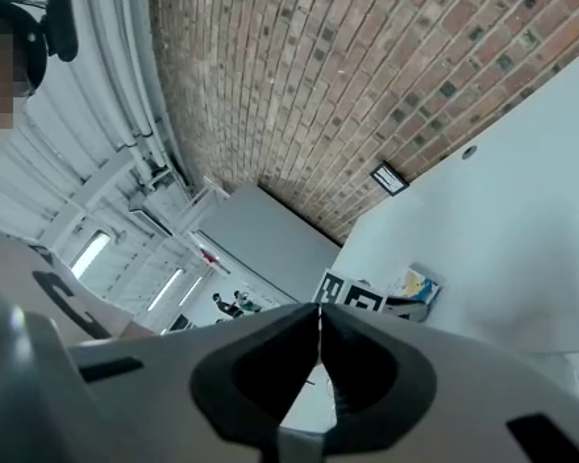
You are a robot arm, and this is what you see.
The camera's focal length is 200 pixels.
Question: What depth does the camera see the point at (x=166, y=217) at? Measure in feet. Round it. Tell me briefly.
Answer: Around 9ft.

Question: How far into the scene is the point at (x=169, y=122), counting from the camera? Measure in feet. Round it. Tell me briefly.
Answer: Roughly 6ft from the viewpoint.

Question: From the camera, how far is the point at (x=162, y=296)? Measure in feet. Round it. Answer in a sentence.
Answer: I'd estimate 16ft.

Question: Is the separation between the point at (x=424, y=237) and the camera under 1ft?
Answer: nope

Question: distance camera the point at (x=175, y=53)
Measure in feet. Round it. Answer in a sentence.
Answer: The camera is 3ft from the point at (x=175, y=53).

